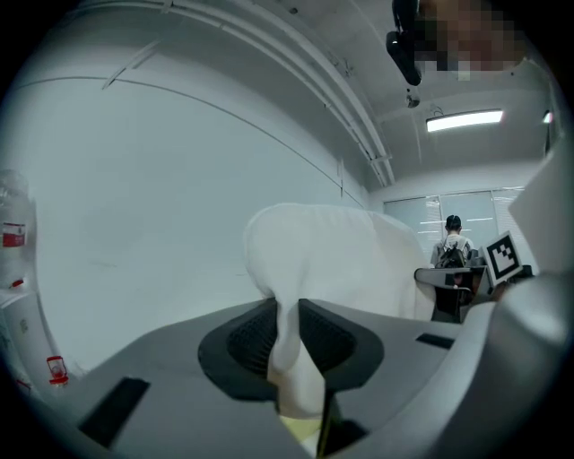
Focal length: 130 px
Of the spot at x=190, y=191 and the spot at x=269, y=107, the more distant from the viewpoint is the spot at x=269, y=107.
The spot at x=194, y=168 lies at roughly 0.659 m from the camera.
From the look of it, the spot at x=186, y=267 is 0.620 m from the camera.
